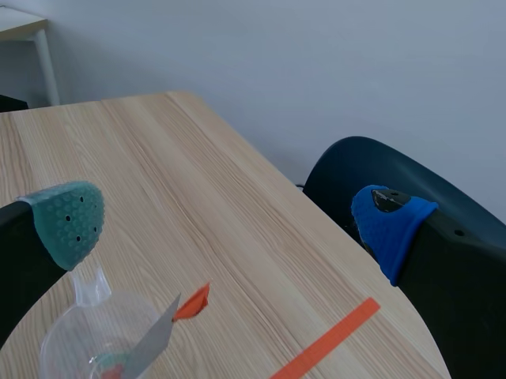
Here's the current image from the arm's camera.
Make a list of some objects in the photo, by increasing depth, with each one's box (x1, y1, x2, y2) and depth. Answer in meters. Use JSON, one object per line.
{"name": "orange paper piece", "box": [172, 283, 210, 322], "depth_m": 0.200}
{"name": "grey paper strip", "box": [121, 294, 180, 379], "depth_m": 0.241}
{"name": "clear plastic cup", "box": [40, 265, 159, 379], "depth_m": 0.339}
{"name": "orange strip", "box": [270, 298, 380, 379], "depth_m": 0.357}
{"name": "dark blue chair", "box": [303, 137, 506, 248], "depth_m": 0.648}
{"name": "white table", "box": [0, 6, 60, 106], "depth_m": 1.000}

